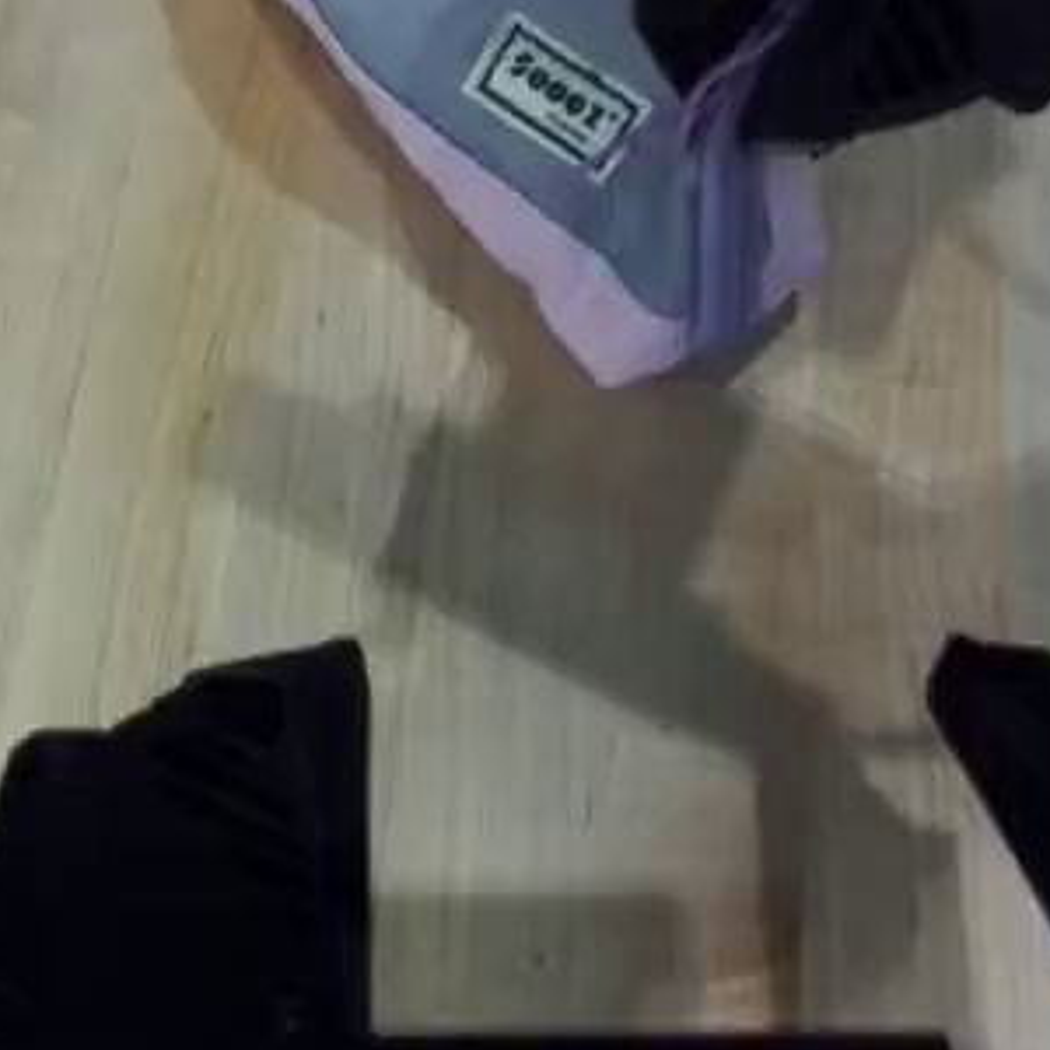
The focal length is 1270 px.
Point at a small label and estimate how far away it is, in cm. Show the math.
Pixel: (537, 85)
Opposite edges: (484, 49), (626, 146)
Size in pixels = √((626 - 484)² + (146 - 49)²) = 172 px
True size ≈ 3.9 cm
Distance from the camera = focal length · true size / size in pixels = 1270 · 3.9 / 172 = 28.8 cm
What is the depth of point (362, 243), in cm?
33.2
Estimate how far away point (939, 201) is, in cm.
33.3
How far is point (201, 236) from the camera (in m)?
0.333
